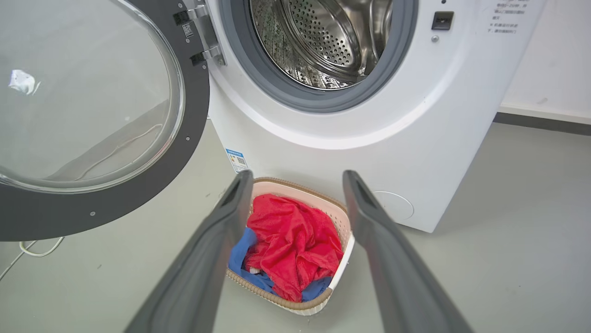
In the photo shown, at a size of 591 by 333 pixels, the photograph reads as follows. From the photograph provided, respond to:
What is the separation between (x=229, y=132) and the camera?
2.092 ft

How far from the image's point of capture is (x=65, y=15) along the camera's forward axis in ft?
0.974

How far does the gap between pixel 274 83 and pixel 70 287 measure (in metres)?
0.793

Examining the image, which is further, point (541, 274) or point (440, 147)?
point (541, 274)

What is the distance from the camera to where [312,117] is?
19.13 inches

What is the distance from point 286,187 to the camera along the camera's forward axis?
0.565 m

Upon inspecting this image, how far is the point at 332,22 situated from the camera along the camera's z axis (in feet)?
2.250

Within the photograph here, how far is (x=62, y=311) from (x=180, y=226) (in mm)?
355

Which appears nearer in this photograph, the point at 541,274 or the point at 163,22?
the point at 163,22

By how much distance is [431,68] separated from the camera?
32.6 cm

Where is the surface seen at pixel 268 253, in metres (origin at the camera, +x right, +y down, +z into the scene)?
(-0.054, 0.196, 0.495)

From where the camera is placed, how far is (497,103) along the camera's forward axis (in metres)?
0.301

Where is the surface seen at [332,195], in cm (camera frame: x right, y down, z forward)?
(10.5, 8.7, 61.6)

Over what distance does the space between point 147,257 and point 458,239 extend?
0.834 metres

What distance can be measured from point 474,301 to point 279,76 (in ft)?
2.085

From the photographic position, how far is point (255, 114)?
1.820 ft

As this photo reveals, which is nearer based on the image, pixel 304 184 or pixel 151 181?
pixel 151 181

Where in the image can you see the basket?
(344, 222)
